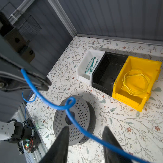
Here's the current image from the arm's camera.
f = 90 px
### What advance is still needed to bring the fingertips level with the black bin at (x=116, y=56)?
38.4 cm ahead.

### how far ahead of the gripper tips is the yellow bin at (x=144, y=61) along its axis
Something like 29.0 cm.

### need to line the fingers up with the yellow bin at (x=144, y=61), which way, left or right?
Should be right.

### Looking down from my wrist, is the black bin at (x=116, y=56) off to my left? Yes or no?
no

